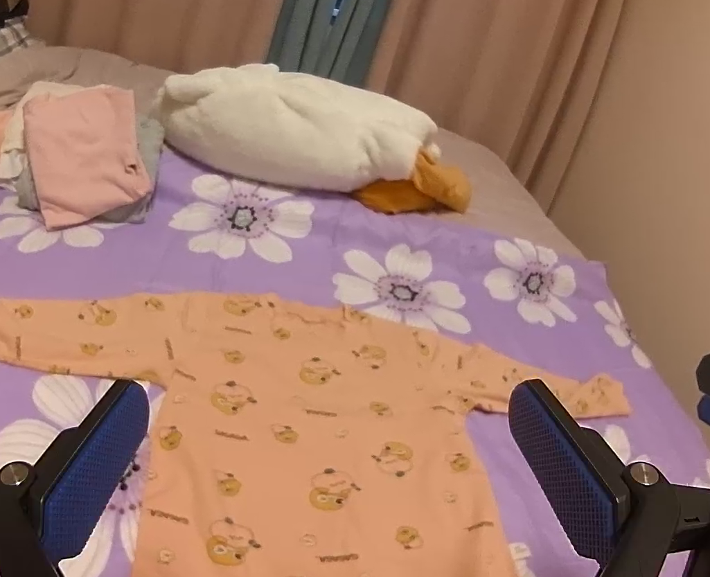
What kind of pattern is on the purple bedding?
Large white flowers
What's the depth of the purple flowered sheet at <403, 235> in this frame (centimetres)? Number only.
79.3
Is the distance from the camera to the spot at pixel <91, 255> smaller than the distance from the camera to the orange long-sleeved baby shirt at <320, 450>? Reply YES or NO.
NO
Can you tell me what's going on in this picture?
Two blue-padded gripper fingers are in front of an orange long-sleeved top spread out on a bed, with folded clothes and a white plush item behind it.
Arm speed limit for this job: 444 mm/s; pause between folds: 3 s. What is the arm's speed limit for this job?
444 mm/s
